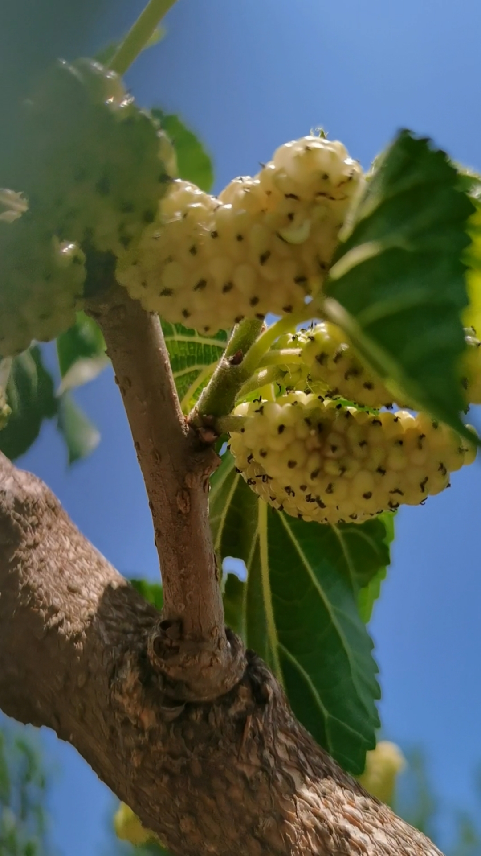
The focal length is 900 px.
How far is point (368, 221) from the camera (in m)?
0.068
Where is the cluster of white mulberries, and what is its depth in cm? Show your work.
Pixel: (341, 457)
Edges: (230, 447), (468, 462)
Size in pixels = √((468 - 230)² + (462 - 447)²) = 238 px
Actual size ≈ 2.5 cm
Depth = focal length × actual size / size in pixels = 900 × 2.5 / 238 = 9.5 cm
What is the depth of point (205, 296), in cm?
7.5
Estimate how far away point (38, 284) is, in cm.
7.3
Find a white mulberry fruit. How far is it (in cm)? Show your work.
Pixel: (246, 240)
Edges: (141, 301), (360, 173)
Size in pixels = √((360 - 141)² + (301 - 173)²) = 254 px
Actual size ≈ 2.1 cm
Depth = focal length × actual size / size in pixels = 900 × 2.1 / 254 = 7.4 cm
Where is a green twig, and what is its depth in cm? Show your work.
Pixel: (227, 375)
Edges: (200, 425), (254, 321)
Size in pixels = √((254 - 200)² + (425 - 321)²) = 117 px
Actual size ≈ 1.2 cm
Depth = focal length × actual size / size in pixels = 900 × 1.2 / 117 = 9.2 cm
